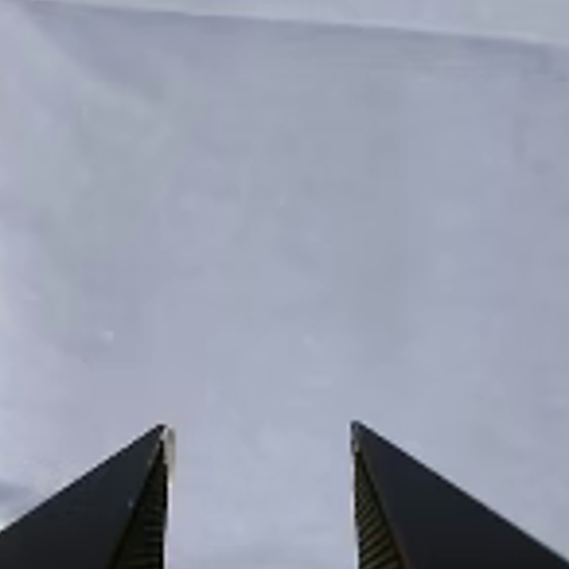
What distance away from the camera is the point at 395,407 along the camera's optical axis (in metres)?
0.321

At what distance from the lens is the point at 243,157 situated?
1.053 feet

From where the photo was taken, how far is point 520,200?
28.3 cm

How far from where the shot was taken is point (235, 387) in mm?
351

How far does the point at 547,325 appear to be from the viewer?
29.0 centimetres

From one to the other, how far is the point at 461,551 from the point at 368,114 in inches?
8.03

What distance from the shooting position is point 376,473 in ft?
0.462

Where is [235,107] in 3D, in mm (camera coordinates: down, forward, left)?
(-63, 317, 17)

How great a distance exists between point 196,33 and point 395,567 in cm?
23.3

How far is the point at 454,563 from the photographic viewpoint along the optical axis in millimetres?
110

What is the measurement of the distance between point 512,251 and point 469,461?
0.253 feet

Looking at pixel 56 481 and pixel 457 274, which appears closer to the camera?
pixel 457 274

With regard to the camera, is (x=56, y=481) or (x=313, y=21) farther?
(x=56, y=481)

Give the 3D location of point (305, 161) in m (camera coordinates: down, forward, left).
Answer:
(-0.042, 0.311, -0.007)

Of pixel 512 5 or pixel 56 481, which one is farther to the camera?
pixel 56 481

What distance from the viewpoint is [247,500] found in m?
0.364

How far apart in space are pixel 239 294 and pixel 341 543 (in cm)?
10.6

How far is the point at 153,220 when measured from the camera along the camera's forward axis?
34.6cm

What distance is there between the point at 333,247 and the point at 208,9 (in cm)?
9.3

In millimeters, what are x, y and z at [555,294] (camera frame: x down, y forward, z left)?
(3, 286, -84)

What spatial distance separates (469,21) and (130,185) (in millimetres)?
141
